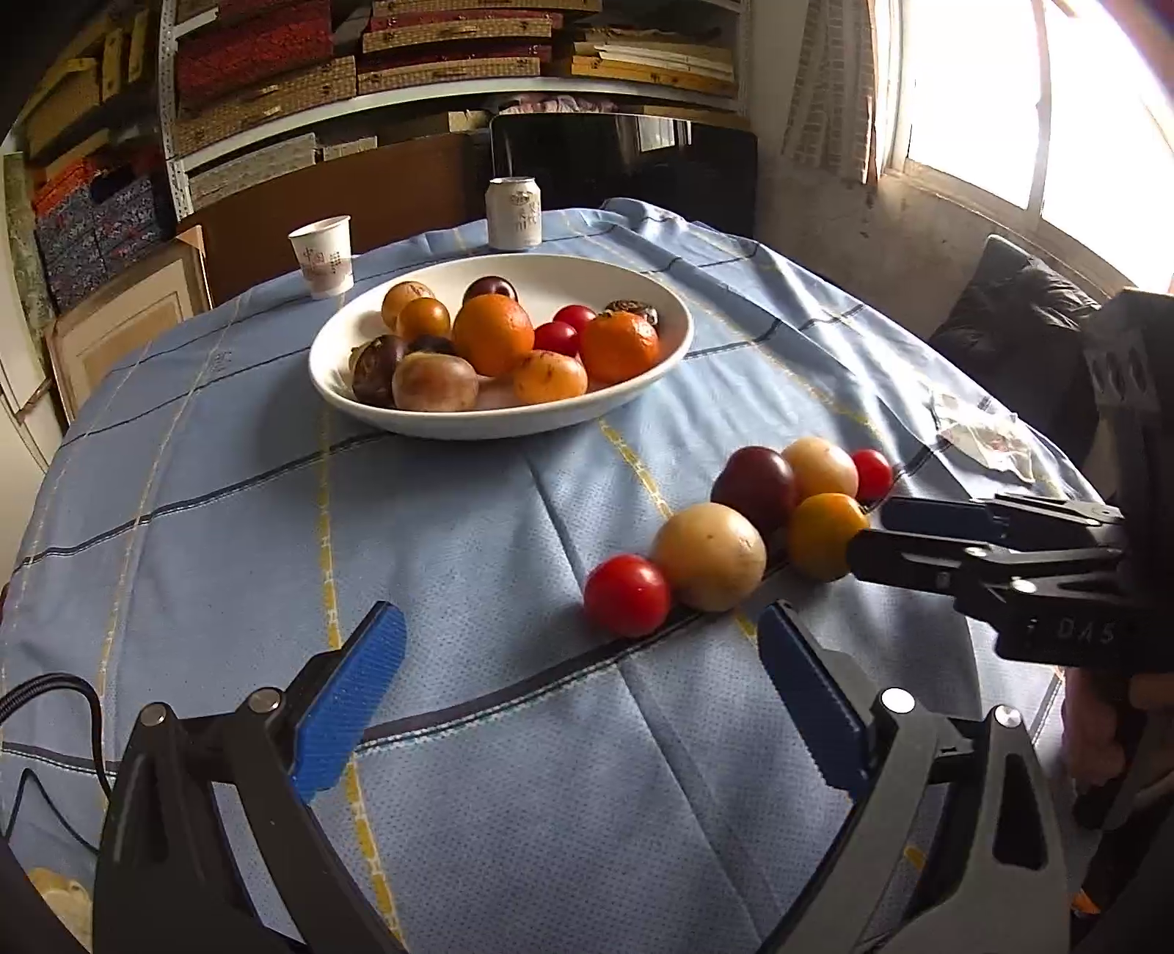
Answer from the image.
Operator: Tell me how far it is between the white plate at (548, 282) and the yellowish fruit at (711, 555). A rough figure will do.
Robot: ~300 millimeters.
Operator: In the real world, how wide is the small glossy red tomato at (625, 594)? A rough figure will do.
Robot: ~31 millimeters.
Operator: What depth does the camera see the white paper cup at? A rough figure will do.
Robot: ~370 millimeters.
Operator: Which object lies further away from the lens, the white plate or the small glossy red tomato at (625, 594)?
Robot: The white plate.
